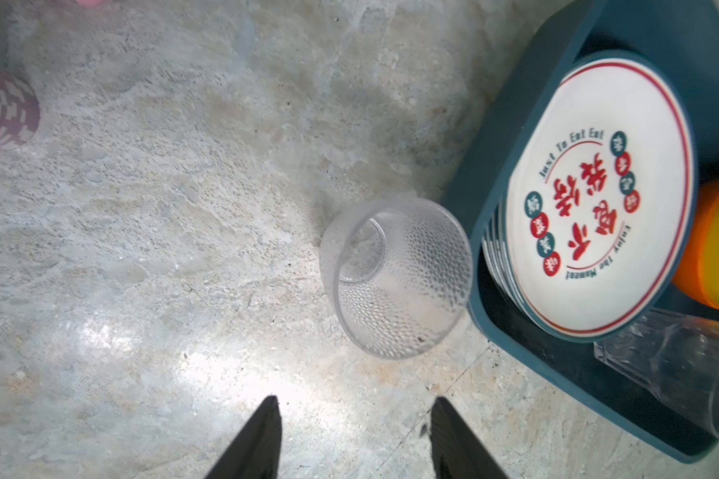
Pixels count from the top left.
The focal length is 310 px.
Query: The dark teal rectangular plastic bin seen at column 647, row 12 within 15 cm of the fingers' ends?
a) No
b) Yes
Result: a)
